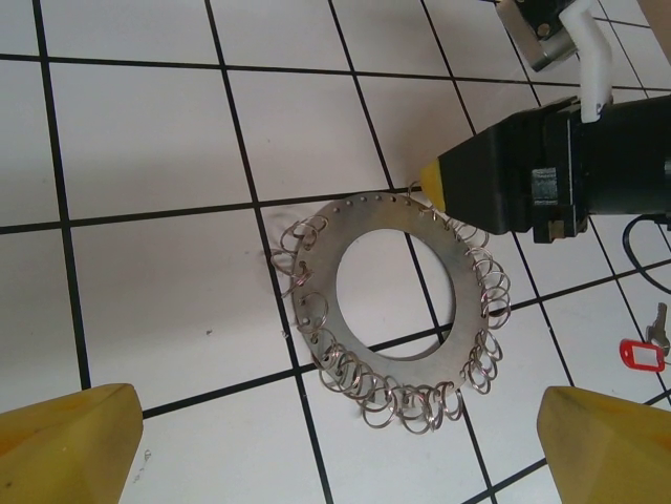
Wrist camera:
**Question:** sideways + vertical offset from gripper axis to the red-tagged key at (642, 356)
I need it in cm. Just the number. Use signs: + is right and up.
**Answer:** (25.1, -15.3)

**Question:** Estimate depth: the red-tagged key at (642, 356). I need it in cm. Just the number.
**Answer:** 33.7

